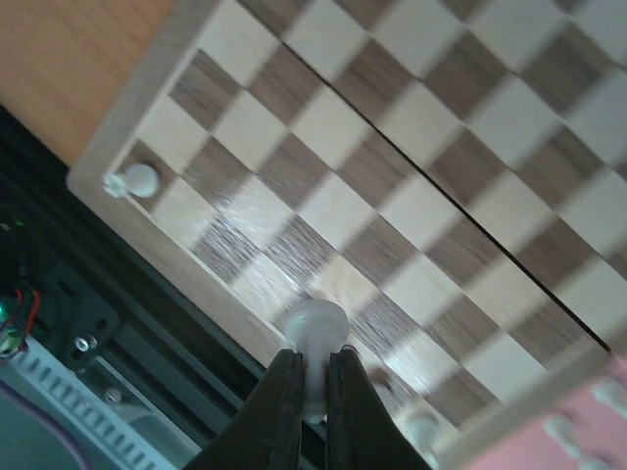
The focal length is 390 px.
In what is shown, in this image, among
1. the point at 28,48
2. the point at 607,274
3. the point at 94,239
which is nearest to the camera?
the point at 607,274

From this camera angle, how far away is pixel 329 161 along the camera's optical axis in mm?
194

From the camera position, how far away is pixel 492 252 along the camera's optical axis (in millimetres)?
191

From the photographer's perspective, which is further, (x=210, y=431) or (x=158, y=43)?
(x=210, y=431)

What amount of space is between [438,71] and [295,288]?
13.1 cm

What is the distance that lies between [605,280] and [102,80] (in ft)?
0.977

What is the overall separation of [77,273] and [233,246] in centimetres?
12.7

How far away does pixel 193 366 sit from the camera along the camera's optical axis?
27.2cm

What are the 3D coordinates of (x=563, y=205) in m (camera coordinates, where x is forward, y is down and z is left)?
(0.180, -0.014, -0.118)

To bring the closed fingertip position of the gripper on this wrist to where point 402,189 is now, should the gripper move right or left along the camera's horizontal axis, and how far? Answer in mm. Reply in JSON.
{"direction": "right", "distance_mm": 43}

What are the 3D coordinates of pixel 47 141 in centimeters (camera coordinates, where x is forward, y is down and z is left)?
(24.5, -6.0, 17.2)

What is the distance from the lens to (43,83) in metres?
0.237

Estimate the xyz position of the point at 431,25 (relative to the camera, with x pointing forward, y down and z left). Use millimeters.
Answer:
(172, -94, -53)

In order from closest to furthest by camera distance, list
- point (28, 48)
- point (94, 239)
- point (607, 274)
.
1. point (607, 274)
2. point (28, 48)
3. point (94, 239)

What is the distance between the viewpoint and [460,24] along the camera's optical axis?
170 millimetres

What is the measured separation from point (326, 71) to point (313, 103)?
0.052ft

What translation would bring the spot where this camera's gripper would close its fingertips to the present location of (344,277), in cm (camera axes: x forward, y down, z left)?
(11.3, -1.0, -1.5)

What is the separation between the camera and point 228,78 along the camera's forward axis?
193mm

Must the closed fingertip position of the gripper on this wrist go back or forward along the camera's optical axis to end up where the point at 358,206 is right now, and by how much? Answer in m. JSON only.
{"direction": "forward", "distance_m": 0.102}

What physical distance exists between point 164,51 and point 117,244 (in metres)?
0.143

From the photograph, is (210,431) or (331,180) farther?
(210,431)

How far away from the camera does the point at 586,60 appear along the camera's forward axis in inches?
6.50

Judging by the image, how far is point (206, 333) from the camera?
0.276 meters

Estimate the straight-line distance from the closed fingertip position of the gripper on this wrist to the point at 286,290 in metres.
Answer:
0.122

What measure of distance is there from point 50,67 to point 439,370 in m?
0.293

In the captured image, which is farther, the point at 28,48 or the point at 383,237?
the point at 28,48

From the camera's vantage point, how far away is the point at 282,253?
21.1 cm
